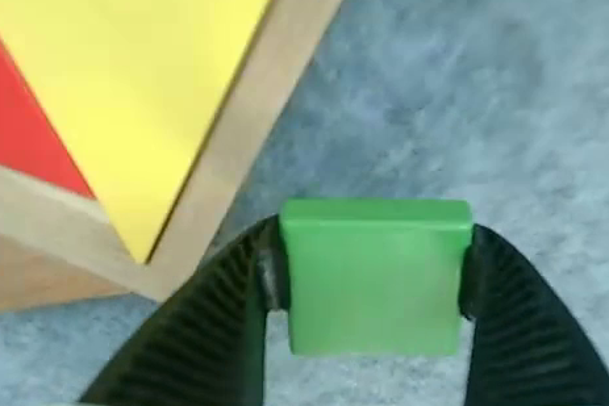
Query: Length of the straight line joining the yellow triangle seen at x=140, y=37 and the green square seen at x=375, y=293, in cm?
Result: 6.7 centimetres
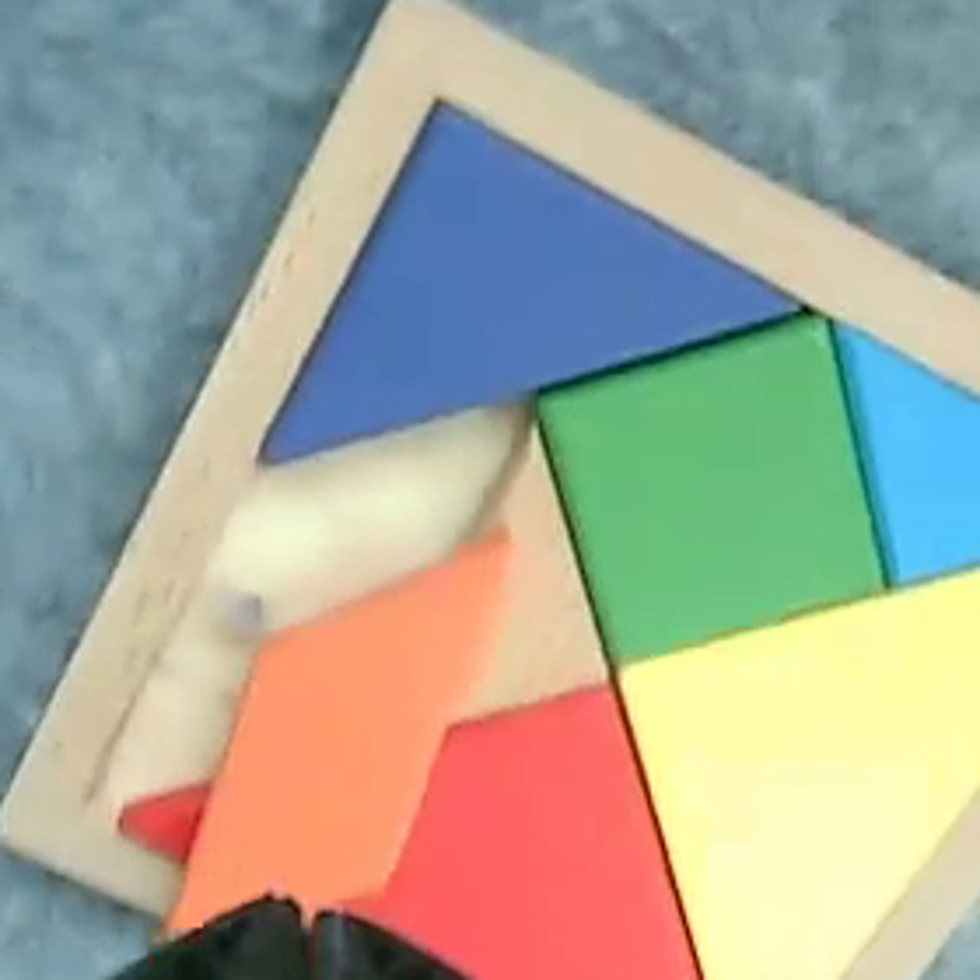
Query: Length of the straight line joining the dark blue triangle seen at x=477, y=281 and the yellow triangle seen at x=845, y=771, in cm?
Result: 7.9 centimetres
